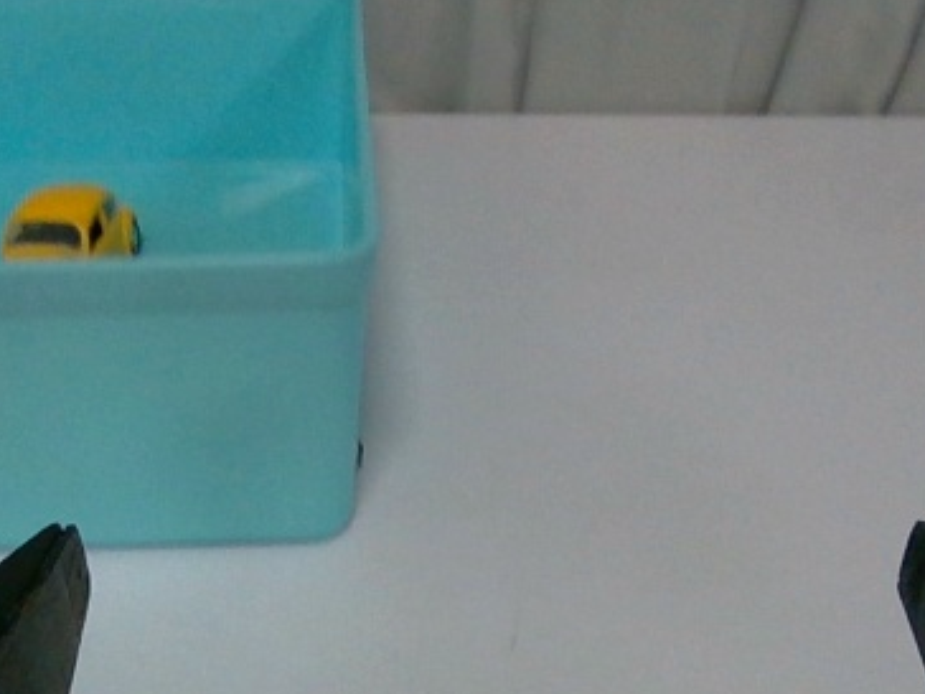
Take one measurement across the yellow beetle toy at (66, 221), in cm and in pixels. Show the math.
True span ≈ 6.1 cm
Edge pixels: (5, 224), (134, 219)
Apparent span = √((134 − 5)² + (224 − 219)²) = 129 px
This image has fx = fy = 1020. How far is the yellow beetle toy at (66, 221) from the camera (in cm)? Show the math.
Distance from the camera = focal length × true span / apparent span = 1020 × 6.1 / 129 = 48.2 cm
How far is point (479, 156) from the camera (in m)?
0.644
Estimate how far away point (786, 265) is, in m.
0.525
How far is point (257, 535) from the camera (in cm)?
32.9
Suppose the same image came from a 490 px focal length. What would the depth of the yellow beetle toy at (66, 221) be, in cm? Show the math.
Distance from the camera = focal length × true span / apparent span = 490 × 6.1 / 129 = 23.2 cm
